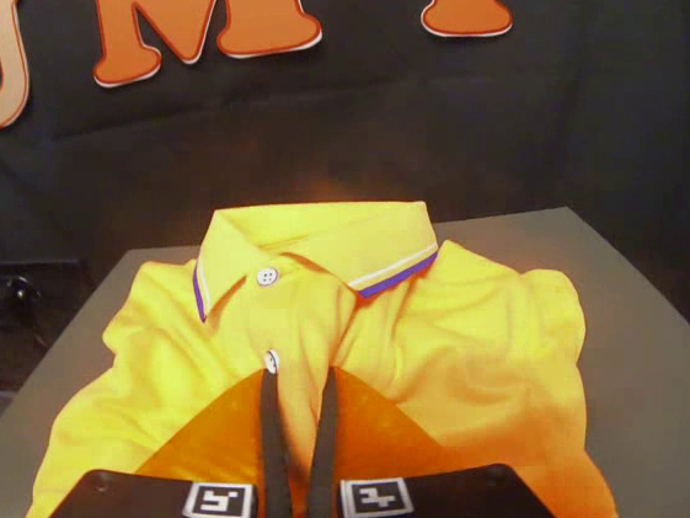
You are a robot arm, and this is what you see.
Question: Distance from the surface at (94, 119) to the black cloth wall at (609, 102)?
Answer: 96.2 cm

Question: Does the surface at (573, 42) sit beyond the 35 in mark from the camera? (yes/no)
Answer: No

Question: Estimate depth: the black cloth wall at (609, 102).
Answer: 58.9 cm

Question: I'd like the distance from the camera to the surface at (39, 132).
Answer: 52.3 cm

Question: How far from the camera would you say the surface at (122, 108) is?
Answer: 52.4 cm

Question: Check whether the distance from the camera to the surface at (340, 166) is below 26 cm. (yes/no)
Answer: No

